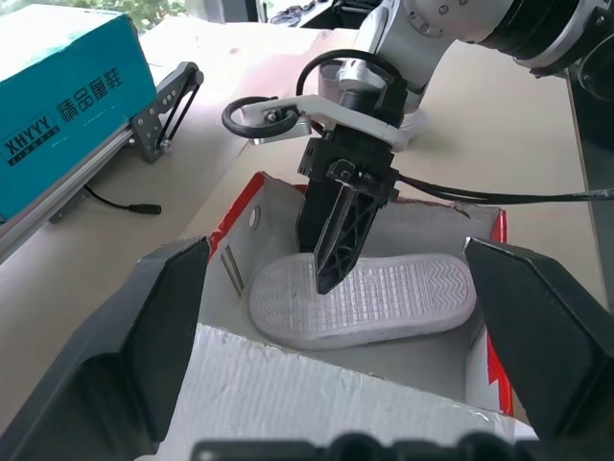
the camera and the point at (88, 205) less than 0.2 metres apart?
no
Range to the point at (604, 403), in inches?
Its depth is about 2.3 inches.
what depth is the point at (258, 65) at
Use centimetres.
It's roughly 63.2 centimetres from the lens.
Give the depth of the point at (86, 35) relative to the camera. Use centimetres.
The camera is 35.4 centimetres from the point at (86, 35).
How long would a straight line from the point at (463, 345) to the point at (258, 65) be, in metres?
My estimate is 0.546 metres.
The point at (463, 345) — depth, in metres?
The camera is 0.273 metres from the point at (463, 345).
